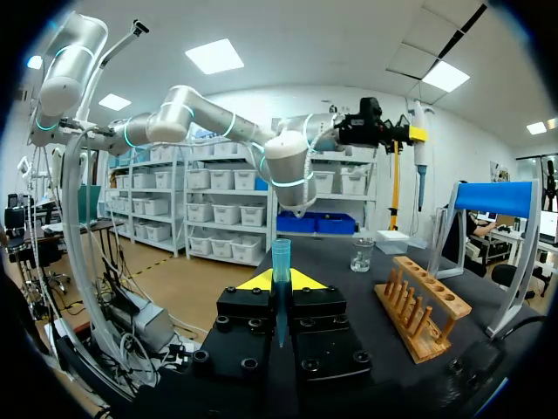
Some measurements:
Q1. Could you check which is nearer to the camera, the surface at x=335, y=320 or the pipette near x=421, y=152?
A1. the surface at x=335, y=320

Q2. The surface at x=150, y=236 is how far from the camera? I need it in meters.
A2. 2.329 meters

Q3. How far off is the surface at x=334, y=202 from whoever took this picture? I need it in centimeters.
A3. 243.0 centimeters

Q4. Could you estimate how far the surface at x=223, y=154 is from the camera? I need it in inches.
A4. 83.4 inches

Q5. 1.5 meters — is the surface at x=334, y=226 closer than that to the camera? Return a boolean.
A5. false

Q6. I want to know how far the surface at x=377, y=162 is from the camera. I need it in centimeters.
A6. 181.8 centimeters

